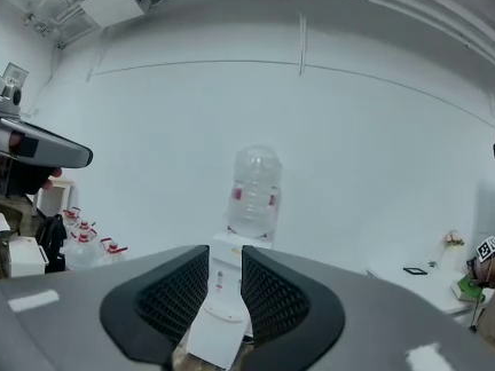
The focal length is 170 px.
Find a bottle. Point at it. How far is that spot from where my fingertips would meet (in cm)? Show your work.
Where the fingertips would meet: at (213, 245), depth ≈ 10.7 cm
Bottle: at (253, 197), depth ≈ 82.8 cm
Forward = object depth − fingertip depth = 82.8 − 10.7 = 72.1 cm
Right of the fingertips ≈ 15.1 cm
Down from the fingertips ≈ 10.8 cm
Distance = √(forward² + right² + down²) = √(72.1² + 15.1² + 10.8²) = 74.5 cm
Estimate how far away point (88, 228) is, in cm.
115.4
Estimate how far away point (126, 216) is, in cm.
127.6
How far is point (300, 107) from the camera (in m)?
1.094
